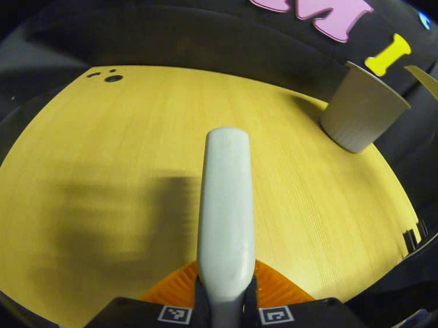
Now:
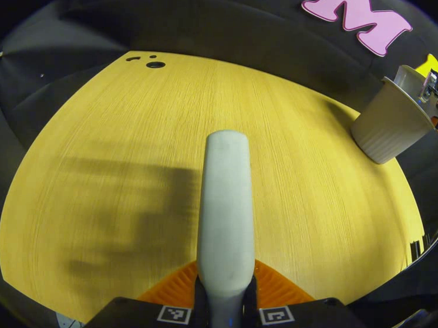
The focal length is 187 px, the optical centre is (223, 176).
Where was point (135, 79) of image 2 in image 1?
[97, 94]
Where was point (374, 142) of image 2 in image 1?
[346, 131]
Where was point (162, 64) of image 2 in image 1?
[121, 77]
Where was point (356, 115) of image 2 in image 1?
[324, 105]
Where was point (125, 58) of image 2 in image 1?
[86, 75]
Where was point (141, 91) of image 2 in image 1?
[96, 105]
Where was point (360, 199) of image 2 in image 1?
[337, 192]
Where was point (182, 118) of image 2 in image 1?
[131, 127]
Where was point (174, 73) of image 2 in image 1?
[134, 84]
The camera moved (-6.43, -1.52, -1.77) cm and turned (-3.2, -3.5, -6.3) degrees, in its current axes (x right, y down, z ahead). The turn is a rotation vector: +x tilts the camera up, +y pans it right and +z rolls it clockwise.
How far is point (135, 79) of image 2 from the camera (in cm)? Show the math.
Match in image 1: (97, 94)
Lens distortion: too large to triangulate
Depth by eye ~ 38.1 cm
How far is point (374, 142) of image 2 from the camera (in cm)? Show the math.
Match in image 1: (346, 131)
Lens distortion: too large to triangulate
Depth by eye ~ 44.4 cm
